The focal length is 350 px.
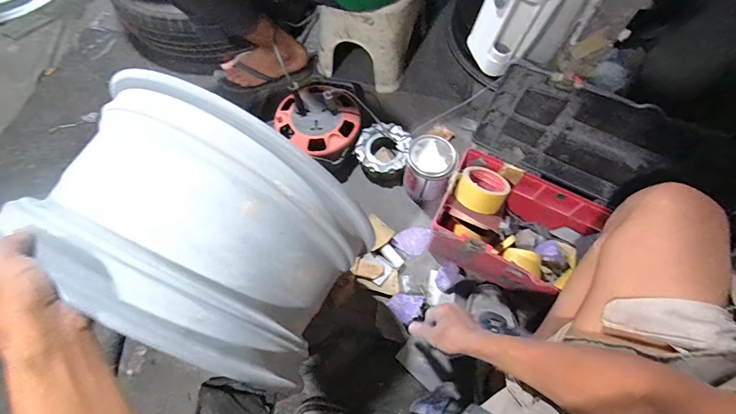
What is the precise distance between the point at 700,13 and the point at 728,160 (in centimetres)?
41.8

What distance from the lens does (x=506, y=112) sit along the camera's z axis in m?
0.622

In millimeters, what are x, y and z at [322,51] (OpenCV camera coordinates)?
(-118, -403, 898)

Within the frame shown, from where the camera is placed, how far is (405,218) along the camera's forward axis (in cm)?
81.7

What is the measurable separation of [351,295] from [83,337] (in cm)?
47.6

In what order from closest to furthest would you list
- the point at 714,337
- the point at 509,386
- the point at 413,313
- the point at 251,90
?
1. the point at 714,337
2. the point at 509,386
3. the point at 413,313
4. the point at 251,90

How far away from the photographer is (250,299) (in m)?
0.385

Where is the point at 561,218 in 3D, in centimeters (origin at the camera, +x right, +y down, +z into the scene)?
(40.0, 2.4, 71.3)

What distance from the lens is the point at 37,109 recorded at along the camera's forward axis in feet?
2.930

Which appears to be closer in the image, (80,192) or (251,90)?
(80,192)

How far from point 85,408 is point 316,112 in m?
0.670

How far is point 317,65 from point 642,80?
0.826m

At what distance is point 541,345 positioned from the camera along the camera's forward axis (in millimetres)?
417

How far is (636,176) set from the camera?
59.5cm

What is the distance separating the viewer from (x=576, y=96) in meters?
0.527

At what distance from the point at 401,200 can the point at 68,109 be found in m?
0.895

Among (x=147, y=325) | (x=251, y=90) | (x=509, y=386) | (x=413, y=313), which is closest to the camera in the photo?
(x=147, y=325)

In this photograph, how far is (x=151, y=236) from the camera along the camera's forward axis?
1.165 feet

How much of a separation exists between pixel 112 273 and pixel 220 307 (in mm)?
100

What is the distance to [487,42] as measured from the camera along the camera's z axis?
558 millimetres

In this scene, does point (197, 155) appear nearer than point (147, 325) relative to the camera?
No

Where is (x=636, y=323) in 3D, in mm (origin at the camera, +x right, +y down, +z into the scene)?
(302, 131, 389)

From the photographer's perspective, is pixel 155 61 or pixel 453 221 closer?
pixel 453 221
